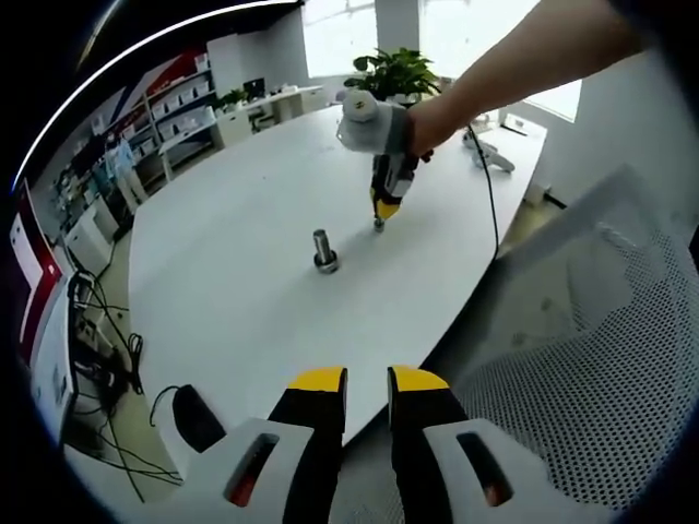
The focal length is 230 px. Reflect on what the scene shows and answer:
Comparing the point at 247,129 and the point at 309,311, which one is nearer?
the point at 309,311

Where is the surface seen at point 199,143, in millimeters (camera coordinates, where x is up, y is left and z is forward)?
(2693, 3632, 3617)

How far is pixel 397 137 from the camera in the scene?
24.0 cm

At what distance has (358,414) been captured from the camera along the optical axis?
216mm

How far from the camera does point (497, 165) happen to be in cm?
53.8

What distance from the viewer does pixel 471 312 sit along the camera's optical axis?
299mm

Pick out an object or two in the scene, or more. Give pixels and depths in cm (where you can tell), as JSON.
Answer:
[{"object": "grey mesh chair", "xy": [568, 360]}, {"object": "white round table", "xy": [240, 197], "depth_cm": 52.6}, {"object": "steel threaded stud", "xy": [323, 249], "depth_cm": 31.6}]

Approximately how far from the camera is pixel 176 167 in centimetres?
336.5

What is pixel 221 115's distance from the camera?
236.3 centimetres

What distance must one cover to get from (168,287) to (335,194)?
41.5 cm

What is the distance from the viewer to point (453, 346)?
0.271m

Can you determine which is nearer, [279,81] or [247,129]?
[247,129]

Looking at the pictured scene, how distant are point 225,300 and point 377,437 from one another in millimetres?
296

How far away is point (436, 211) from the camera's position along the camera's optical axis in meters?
0.428

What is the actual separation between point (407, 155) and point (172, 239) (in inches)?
23.23

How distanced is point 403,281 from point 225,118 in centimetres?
310.9

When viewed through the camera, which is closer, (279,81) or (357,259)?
(357,259)

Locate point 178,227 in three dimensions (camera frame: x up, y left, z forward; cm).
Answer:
(10.3, 50.7, 47.7)
